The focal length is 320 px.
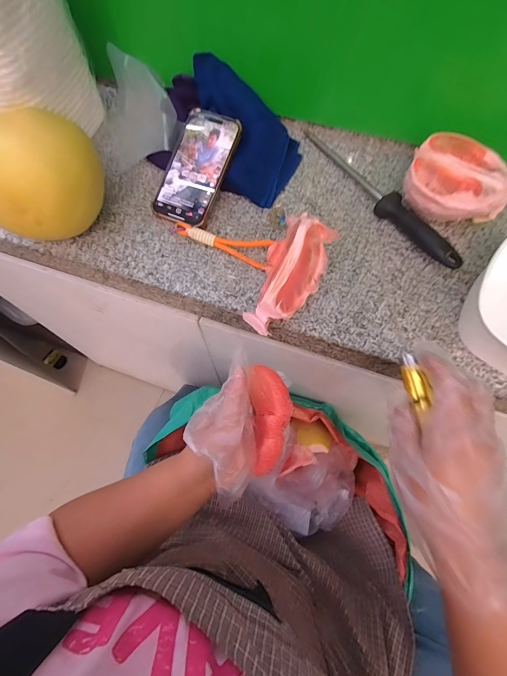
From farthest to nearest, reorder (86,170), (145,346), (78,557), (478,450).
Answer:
1. (145,346)
2. (86,170)
3. (78,557)
4. (478,450)

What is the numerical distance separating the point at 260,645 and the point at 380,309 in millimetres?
330

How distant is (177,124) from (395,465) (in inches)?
18.05

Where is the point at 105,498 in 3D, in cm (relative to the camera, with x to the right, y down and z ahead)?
(-14.9, 16.2, 32.5)

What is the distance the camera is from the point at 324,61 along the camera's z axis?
2.249ft

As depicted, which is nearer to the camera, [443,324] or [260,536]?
[443,324]

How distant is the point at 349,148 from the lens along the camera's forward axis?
1.531 ft

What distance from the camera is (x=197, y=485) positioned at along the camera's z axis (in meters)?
0.302

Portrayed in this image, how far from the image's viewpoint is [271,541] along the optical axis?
49.0cm

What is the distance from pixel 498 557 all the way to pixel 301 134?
0.525 meters

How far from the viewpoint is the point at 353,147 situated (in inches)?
18.34

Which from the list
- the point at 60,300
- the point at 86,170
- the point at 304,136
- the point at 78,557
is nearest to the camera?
the point at 78,557

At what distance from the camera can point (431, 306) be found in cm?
36.9

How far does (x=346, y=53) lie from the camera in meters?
0.684

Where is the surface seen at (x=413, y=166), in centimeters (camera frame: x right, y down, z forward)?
(18.8, -20.1, 37.7)

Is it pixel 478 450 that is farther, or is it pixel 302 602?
pixel 302 602

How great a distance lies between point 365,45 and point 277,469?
2.901 ft

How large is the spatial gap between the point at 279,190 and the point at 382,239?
151 mm

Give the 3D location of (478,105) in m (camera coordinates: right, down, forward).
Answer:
(0.501, -0.518, 0.715)

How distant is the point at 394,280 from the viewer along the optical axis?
1.255 feet

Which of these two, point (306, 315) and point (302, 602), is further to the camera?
point (302, 602)

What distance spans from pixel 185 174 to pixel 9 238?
9.15 inches

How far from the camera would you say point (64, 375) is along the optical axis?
112.3 centimetres
